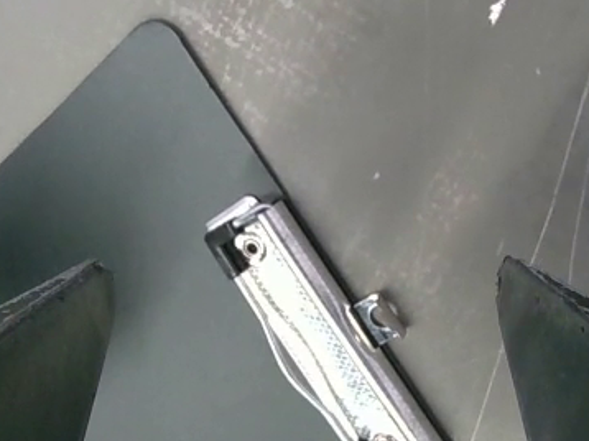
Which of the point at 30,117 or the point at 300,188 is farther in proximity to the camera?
the point at 30,117

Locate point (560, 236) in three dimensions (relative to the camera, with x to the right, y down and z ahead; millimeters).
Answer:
(65, 4, 156)

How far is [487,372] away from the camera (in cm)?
17.7

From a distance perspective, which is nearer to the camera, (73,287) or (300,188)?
(73,287)

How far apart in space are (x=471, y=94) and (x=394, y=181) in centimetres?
3.1

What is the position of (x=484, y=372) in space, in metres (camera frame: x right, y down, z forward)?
(0.052, 0.042, 0.178)

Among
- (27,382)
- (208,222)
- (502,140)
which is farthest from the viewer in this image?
(208,222)

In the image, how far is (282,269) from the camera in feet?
0.63

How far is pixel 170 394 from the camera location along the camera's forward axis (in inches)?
9.16

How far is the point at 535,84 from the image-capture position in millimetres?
146

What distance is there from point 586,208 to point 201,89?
0.356ft

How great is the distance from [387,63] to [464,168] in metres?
0.03

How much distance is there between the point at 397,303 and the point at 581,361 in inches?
3.14

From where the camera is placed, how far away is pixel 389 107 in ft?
0.54

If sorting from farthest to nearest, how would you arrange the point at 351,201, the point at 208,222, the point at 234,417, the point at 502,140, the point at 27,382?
the point at 234,417 > the point at 208,222 > the point at 351,201 > the point at 502,140 > the point at 27,382

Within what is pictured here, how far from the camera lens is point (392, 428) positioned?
0.19m

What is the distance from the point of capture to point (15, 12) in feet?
0.68

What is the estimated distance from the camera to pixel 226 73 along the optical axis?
0.18 m

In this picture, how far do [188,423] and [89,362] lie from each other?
0.351 ft

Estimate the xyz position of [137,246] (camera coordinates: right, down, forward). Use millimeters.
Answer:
(-52, 8, 217)

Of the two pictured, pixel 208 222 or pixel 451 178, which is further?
pixel 208 222

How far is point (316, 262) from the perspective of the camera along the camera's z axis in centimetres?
18.9
